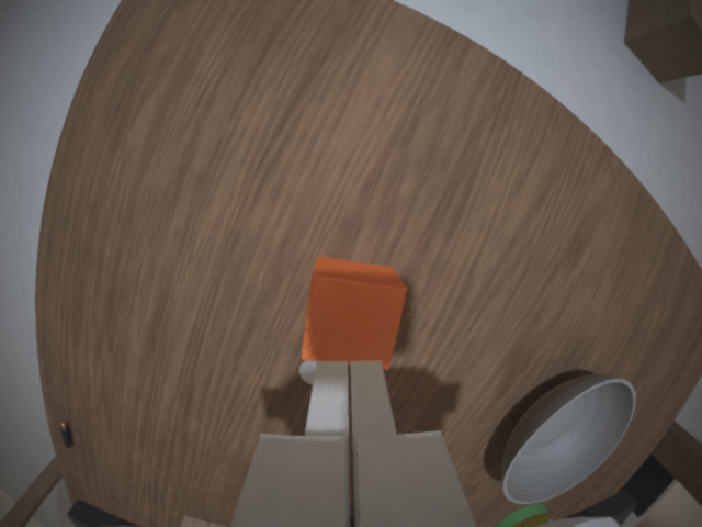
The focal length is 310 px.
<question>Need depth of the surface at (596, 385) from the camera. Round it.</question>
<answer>14 centimetres.</answer>
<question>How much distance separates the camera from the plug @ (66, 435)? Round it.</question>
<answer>19 centimetres.</answer>
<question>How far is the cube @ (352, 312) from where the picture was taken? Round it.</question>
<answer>13 centimetres.</answer>
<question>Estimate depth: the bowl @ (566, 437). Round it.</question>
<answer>20 centimetres.</answer>
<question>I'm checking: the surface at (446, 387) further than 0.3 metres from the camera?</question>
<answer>Nope.</answer>
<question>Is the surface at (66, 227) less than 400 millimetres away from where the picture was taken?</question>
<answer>Yep.</answer>
